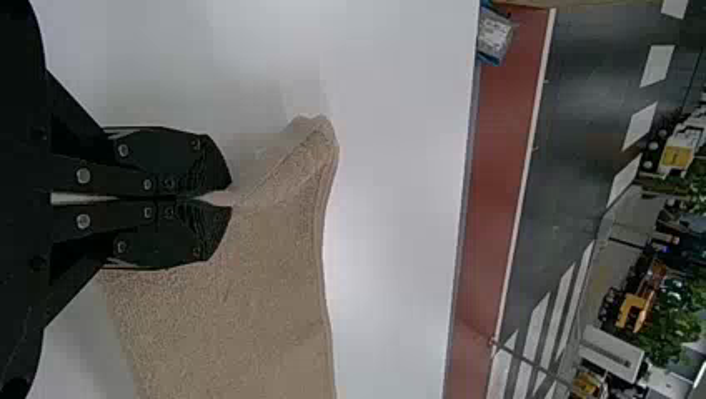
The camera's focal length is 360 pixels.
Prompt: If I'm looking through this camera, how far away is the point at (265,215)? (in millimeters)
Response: 281 millimeters

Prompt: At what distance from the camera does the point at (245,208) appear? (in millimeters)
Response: 264 millimeters

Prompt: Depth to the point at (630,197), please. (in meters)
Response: 6.374 meters

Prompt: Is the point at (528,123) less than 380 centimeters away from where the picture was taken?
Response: Yep

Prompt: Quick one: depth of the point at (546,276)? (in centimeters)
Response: 406.6 centimeters

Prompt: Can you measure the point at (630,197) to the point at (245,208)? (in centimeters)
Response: 791.0 centimeters

